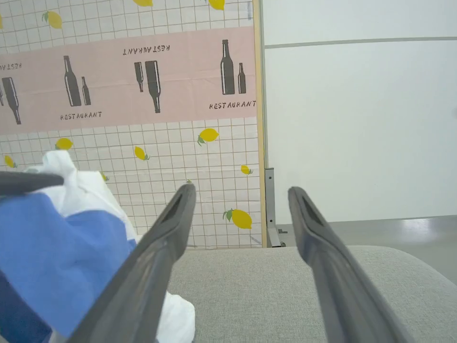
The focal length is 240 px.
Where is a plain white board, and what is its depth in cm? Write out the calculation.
Pixel: (393, 113)
Endpoints: (397, 42), (405, 217)
Span in pixels = √((405 − 397)² + (217 − 42)²) = 175 px
Physical span ≈ 78.4 cm
Depth = focal length × physical span / span in pixels = 240 × 78.4 / 175 = 107.5 cm
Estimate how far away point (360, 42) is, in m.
0.949
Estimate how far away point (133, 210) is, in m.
0.998
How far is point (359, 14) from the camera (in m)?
0.931
